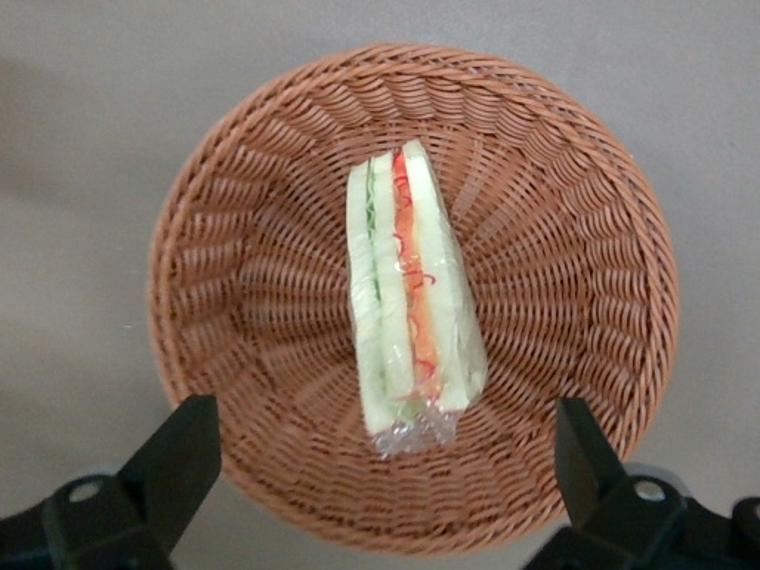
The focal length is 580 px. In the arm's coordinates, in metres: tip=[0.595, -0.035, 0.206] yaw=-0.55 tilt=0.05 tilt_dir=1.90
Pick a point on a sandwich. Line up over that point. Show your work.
Sandwich: pixel (408, 289)
Spot straight below the gripper: (415, 308)
Offset right in the image ≈ -0.003 m
Offset up in the image ≈ 0.006 m
Image right, in the arm's axes = (cos(yaw), sin(yaw)) = (cos(-0.55), sin(-0.55)) = (0.853, -0.523)
Image up, in the arm's axes = (-sin(yaw), cos(yaw)) = (0.523, 0.853)
Move = offset right × image right + offset up × image up = -0.003 × (0.853, -0.523) + 0.006 × (0.523, 0.853) = (0.001, 0.007) m
New position = tip + move = (0.595, -0.035) + (0.001, 0.007) = (0.596, -0.028) m
Distance to move = √(0.001² + 0.007²) = 0.007 m
Lined up to begin with (within 0.02 m)? 0.007 < 0.02, so yes
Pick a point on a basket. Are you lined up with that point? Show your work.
Basket: pixel (578, 245)
Spot straight below the gripper: (415, 308)
Offset right in the image ≈ 0.094 m
Offset up in the image ≈ 0.013 m
Image right, in the arm's axes = (cos(yaw), sin(yaw)) = (cos(-0.55), sin(-0.55)) = (0.853, -0.523)
Image up, in the arm's axes = (-sin(yaw), cos(yaw)) = (0.523, 0.853)
Move = offset right × image right + offset up × image up = 0.094 × (0.853, -0.523) + 0.013 × (0.523, 0.853) = (0.087, -0.038) m
New position = tip + move = (0.595, -0.035) + (0.087, -0.038) = (0.682, -0.073) m
Distance to move = √(0.087² + (-0.038)²) = 0.095 m
Lined up (within 0.02 m)? 0.095 ≥ 0.02, so no
